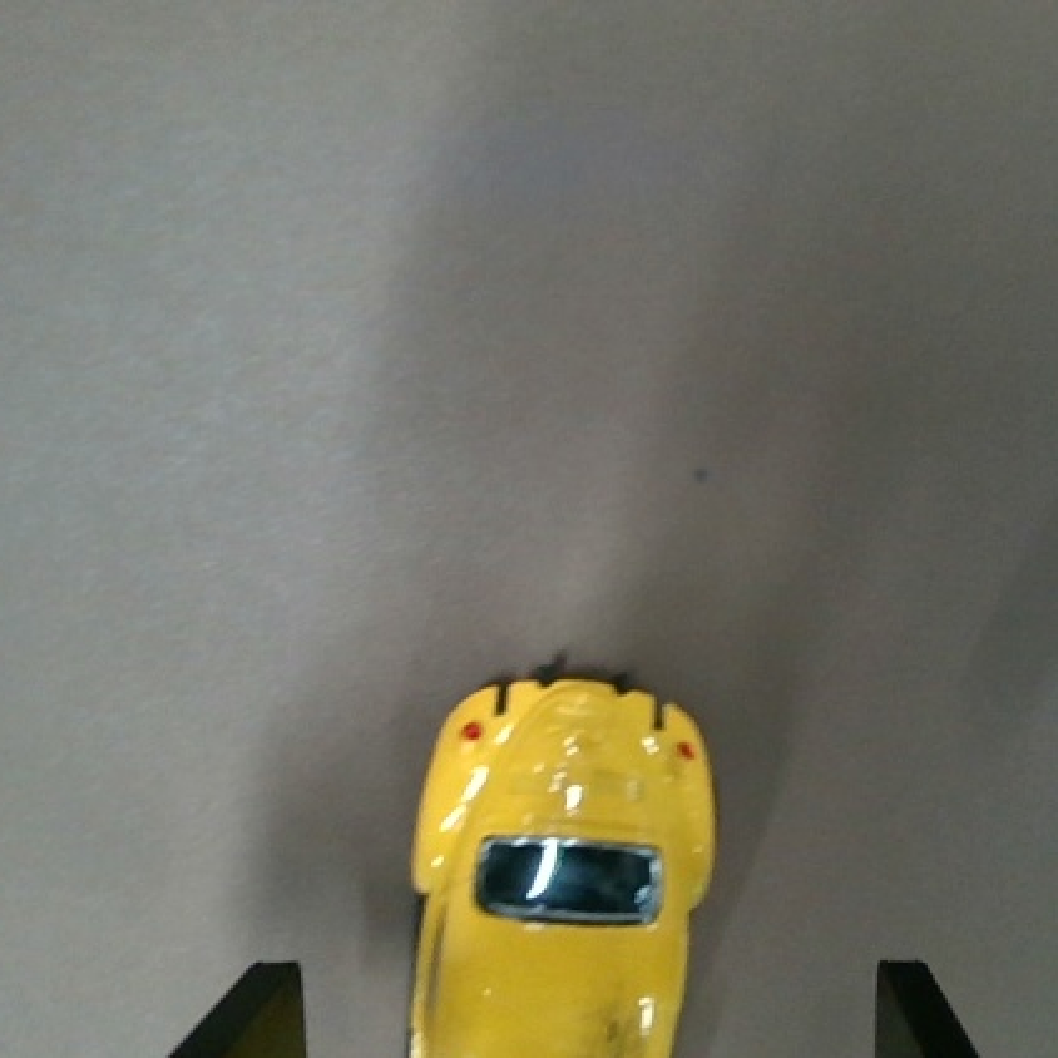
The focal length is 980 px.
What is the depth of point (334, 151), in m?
0.136
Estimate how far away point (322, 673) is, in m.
0.157
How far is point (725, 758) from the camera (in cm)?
16.9
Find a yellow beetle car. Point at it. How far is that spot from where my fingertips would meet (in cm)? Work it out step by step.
Where the fingertips would meet: at (593, 979), depth ≈ 16.4 cm
Yellow beetle car: at (565, 813), depth ≈ 13.9 cm
Forward = object depth − fingertip depth = 13.9 − 16.4 = -2.5 cm
Right of the fingertips ≈ -0.2 cm
Down from the fingertips ≈ -3.4 cm
Distance = √(forward² + right² + down²) = √((-2.5)² + (-0.2)² + (-3.4)²) = 4.2 cm
